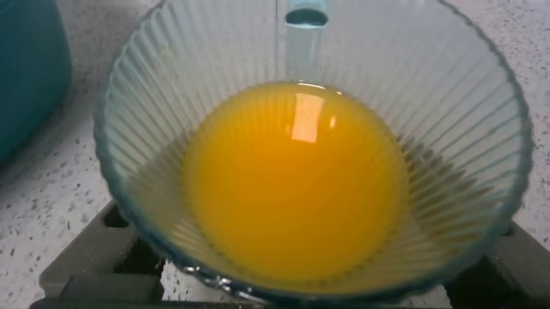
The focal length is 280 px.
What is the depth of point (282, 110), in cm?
13.2
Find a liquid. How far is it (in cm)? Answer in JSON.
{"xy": [296, 180], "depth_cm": 11.6}
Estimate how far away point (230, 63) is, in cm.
12.9
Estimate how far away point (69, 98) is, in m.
0.188
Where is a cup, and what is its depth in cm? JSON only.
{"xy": [309, 146], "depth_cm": 12.4}
